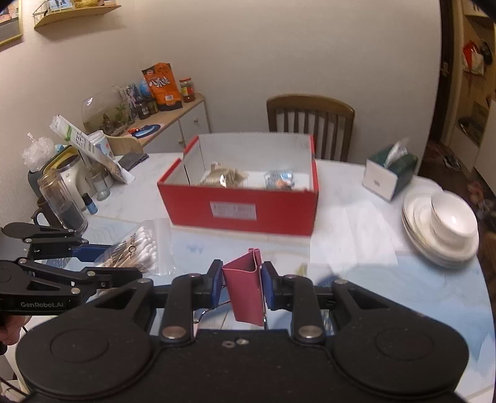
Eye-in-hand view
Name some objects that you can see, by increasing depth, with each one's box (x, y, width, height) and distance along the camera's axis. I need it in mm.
white plate: [403, 192, 28, 40]; 384 mm
red cardboard box: [157, 133, 161, 103]; 386 mm
clear glass bottle: [38, 169, 50, 66]; 388 mm
white paper sheet: [310, 201, 87, 73]; 395 mm
green tissue box: [362, 145, 56, 56]; 435 mm
small blue bottle: [82, 193, 16, 22]; 530 mm
clear glass bottle: [91, 170, 19, 31]; 577 mm
brown wooden chair: [106, 135, 38, 21]; 762 mm
glass fish tank: [82, 86, 48, 50]; 825 mm
orange snack bag: [142, 63, 40, 48]; 953 mm
brown wooden chair: [267, 94, 88, 67]; 1070 mm

